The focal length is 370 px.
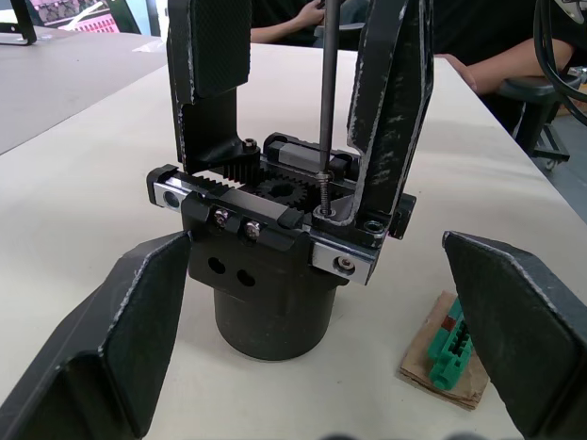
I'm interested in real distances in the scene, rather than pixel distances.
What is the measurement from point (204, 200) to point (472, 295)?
7.3cm

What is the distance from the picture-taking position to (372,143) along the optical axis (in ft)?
0.278

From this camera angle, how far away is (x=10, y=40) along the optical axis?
54.7 cm

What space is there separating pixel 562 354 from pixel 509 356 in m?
0.014

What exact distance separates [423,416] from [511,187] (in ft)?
0.616

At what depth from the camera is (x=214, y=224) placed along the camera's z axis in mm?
102

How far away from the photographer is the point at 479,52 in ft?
2.771

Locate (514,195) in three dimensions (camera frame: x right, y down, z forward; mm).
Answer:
(146, -16, 239)

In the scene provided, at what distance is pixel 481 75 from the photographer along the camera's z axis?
2.641 feet

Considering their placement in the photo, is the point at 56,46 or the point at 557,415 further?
the point at 56,46

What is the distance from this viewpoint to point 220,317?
0.135 m

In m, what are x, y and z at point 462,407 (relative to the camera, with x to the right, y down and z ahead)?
(0.056, 0.062, 0.121)

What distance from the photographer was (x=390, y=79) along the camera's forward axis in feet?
0.254

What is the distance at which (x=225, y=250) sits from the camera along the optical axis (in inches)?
4.14

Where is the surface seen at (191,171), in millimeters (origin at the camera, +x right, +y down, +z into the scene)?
(-33, -16, 118)

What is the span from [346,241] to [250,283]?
0.112ft

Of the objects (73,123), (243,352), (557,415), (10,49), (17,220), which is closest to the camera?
(557,415)

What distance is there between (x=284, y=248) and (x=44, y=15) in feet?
3.130

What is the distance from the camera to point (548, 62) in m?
0.295

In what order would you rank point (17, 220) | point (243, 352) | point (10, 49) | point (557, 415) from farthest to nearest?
point (10, 49) > point (17, 220) > point (243, 352) > point (557, 415)

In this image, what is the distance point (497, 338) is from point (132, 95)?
1.294ft

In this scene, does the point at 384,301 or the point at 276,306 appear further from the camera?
the point at 384,301

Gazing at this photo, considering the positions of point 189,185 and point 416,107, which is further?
point 189,185
